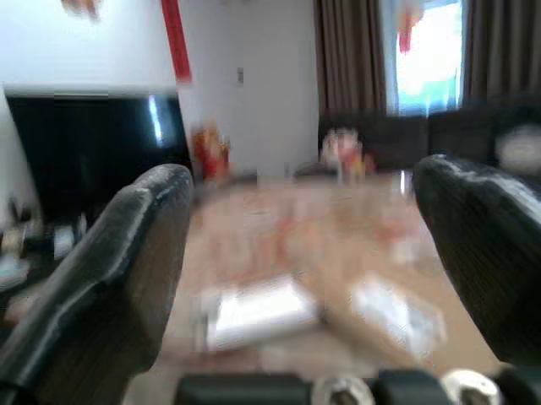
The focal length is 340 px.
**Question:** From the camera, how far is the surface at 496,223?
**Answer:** 6.5 cm.

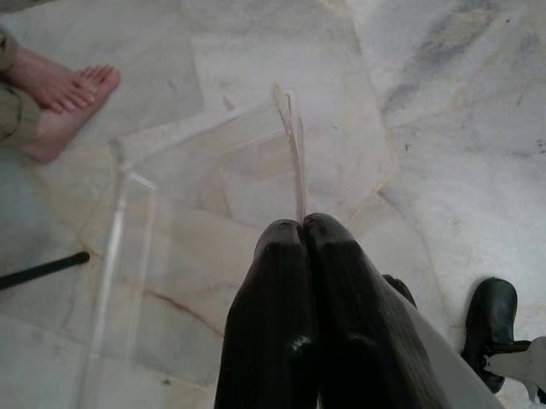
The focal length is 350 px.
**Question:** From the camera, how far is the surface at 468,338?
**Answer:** 59.4 cm.

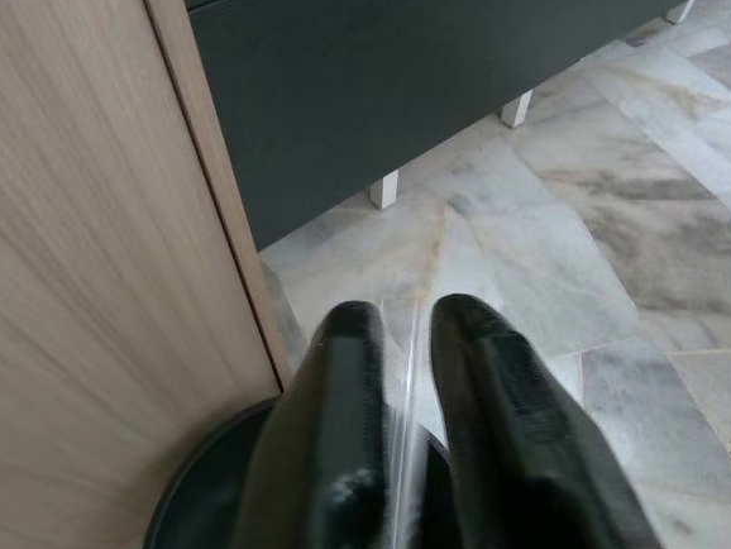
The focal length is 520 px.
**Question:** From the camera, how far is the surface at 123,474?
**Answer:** 49.3 cm.

